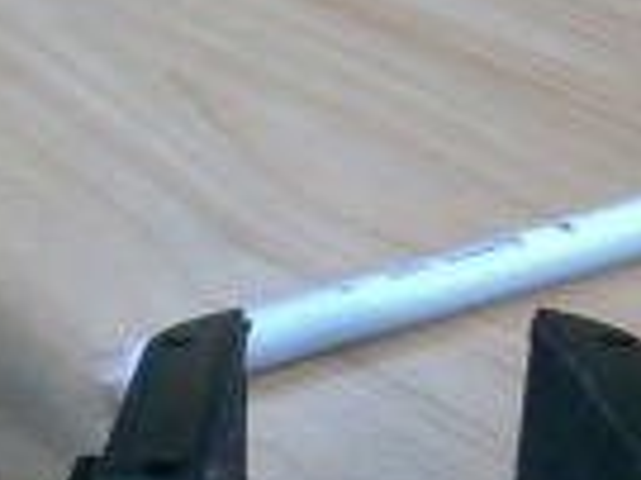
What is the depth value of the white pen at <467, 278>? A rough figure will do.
~21 cm
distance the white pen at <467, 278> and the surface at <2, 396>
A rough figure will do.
~10 cm
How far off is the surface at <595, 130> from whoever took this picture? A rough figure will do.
~25 cm
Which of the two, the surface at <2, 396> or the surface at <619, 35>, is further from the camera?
the surface at <619, 35>
